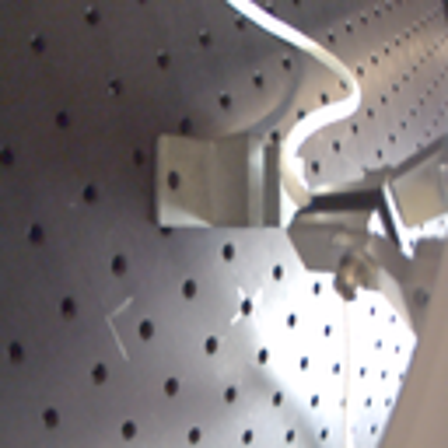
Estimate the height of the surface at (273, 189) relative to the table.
Its height is 2.4 cm.

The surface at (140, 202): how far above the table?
Its height is 0.0 cm.

